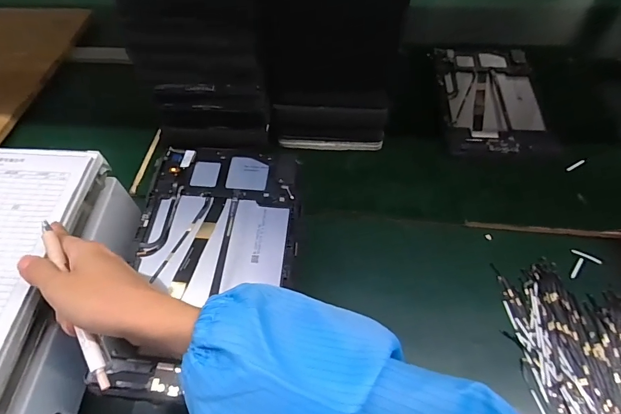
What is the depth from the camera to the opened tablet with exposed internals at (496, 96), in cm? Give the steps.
Edge pixels: (444, 136), (554, 136)
Real size across the view ≈ 17.1 cm
Apparent size = 554 − 444 = 110 px
Focal length ≈ 380 px
Distance = focal length × real size ÷ apparent size = 380 × 17.1 ÷ 110 = 59.1 cm
